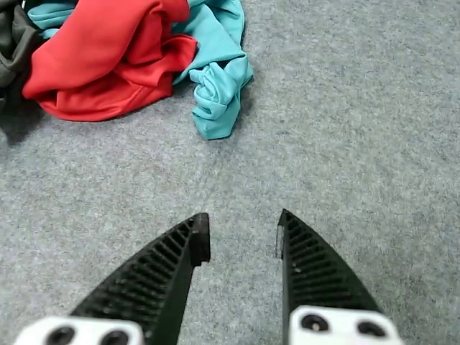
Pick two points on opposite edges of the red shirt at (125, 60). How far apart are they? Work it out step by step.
Real span ~ 15.0 cm
Edges: (31, 60), (191, 60)
Apparent span = 191 - 31 = 160 px
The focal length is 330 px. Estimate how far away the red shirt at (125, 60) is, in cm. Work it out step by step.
Distance from the camera = focal length * real span / apparent span = 330 * 15.0 / 160 = 30.9 cm
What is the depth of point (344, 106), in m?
0.33
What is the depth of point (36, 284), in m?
0.28
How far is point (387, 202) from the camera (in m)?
0.29
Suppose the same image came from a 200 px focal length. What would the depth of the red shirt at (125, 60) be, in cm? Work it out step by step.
Distance from the camera = focal length * real span / apparent span = 200 * 15.0 / 160 = 18.8 cm
